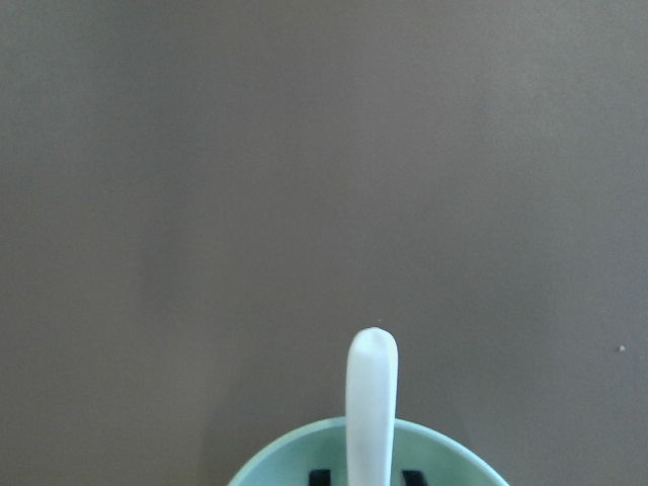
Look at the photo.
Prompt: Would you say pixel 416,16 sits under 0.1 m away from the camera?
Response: no

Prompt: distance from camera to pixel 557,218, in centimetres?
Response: about 23.1 cm

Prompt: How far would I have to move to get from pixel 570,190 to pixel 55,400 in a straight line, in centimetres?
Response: about 29.1 cm

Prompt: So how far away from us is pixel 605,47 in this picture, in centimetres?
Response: about 24.0 cm

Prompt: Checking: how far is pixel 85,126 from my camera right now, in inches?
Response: about 10.9 in

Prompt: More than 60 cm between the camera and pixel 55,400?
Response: no

